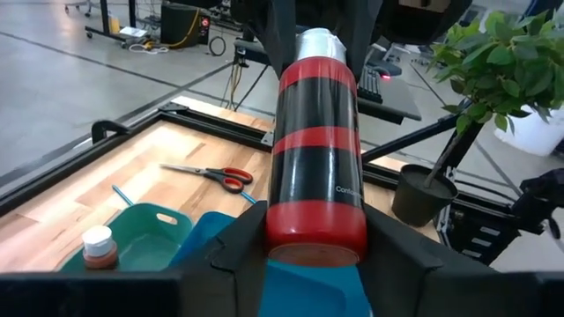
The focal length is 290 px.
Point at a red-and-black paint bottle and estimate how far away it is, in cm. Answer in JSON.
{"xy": [315, 219], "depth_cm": 7.9}
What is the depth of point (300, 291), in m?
0.426
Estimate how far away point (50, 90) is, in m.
2.516
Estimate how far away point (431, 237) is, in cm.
60.0
